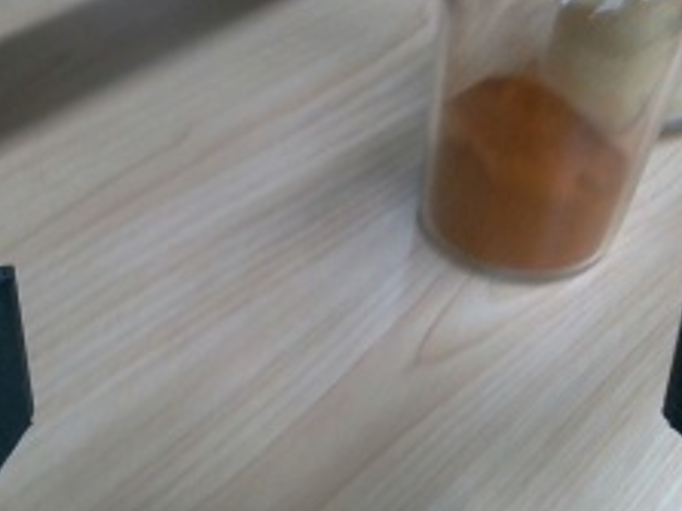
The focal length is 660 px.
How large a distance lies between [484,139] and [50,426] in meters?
0.123

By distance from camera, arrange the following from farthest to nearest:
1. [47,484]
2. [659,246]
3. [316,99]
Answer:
[316,99], [659,246], [47,484]

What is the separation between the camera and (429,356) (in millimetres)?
165

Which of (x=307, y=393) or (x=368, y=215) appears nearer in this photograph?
(x=307, y=393)

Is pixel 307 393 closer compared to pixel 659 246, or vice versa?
pixel 307 393

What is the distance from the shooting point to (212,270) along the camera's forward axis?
18.2cm

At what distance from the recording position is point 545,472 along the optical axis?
0.145 m

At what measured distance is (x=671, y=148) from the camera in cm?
22.9

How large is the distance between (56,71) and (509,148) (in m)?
0.186

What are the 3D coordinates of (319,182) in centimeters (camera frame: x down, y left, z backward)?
(-2.3, 0.7, -21.1)

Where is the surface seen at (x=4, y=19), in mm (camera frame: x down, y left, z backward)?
(-108, 154, -288)

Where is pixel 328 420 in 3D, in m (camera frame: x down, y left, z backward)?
(0.037, 0.003, -0.151)

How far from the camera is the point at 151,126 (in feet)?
0.753

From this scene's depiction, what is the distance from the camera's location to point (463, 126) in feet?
0.550

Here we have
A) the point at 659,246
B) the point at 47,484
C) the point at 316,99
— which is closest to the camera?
the point at 47,484

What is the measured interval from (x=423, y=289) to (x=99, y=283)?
0.088m

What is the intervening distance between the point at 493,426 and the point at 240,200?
3.92 inches

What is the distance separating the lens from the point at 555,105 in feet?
0.510

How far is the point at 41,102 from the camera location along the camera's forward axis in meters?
0.240

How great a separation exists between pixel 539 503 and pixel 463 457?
1.7 centimetres

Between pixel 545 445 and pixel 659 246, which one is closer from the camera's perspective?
pixel 545 445

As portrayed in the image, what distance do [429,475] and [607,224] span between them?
0.272 ft

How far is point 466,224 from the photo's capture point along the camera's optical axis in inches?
7.16
